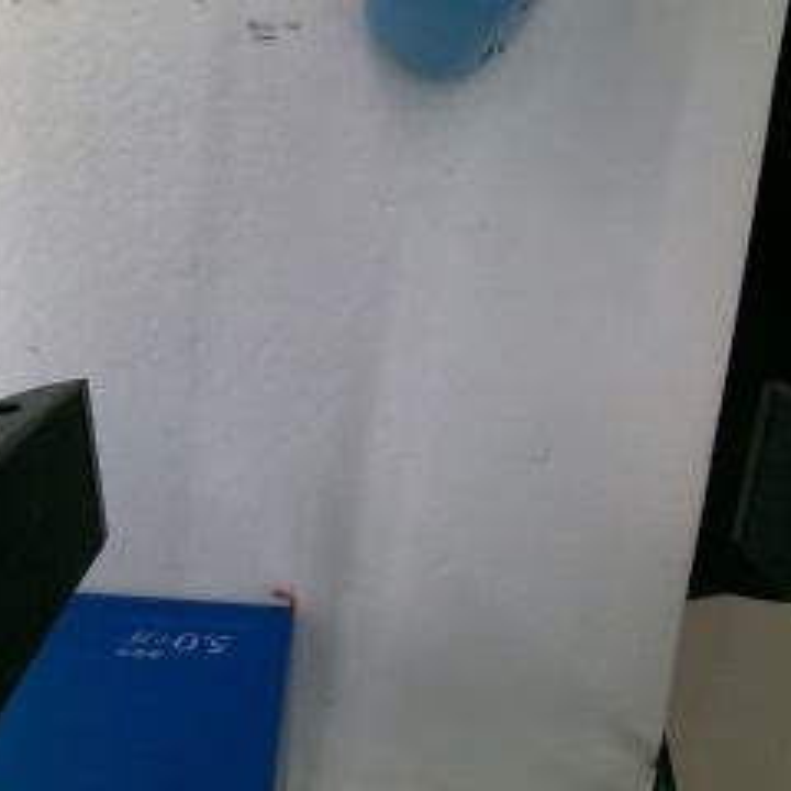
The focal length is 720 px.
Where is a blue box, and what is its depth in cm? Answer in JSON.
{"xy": [153, 693], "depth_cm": 19.9}
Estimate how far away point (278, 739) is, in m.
0.186
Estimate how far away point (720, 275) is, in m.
0.237
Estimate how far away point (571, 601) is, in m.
0.258
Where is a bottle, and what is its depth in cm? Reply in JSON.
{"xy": [446, 34], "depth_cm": 19.1}
